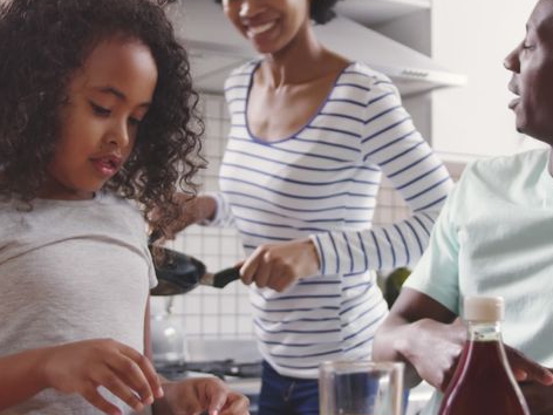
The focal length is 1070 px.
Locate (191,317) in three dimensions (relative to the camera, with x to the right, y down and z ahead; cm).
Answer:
(-24, 31, 308)

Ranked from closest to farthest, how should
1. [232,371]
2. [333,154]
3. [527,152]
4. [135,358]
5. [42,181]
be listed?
[135,358] → [42,181] → [527,152] → [333,154] → [232,371]

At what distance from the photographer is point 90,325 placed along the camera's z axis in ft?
4.08

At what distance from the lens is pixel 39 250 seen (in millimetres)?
1226

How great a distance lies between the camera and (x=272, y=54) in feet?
7.01

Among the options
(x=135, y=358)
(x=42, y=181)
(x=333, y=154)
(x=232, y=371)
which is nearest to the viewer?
(x=135, y=358)

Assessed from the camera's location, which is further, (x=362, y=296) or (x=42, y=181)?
(x=362, y=296)

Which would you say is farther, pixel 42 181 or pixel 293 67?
pixel 293 67

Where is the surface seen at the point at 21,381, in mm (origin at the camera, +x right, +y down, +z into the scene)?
(-247, 169, 1065)

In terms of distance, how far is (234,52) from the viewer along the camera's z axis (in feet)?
8.52

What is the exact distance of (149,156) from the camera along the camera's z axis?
4.94 ft

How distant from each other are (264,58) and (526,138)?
129cm

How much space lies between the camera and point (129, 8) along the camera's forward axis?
1.38m

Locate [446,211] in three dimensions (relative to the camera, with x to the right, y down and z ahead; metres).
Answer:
(0.27, 0.01, 1.67)

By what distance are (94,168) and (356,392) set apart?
0.62 metres

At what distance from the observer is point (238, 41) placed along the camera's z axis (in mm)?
2598

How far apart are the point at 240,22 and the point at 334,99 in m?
0.27

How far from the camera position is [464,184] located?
1651 millimetres

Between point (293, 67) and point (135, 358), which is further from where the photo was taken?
point (293, 67)

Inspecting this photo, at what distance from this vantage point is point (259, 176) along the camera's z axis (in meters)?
2.03

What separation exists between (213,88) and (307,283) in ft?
4.08

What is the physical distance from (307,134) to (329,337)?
0.37 meters

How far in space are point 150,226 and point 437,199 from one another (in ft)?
2.15
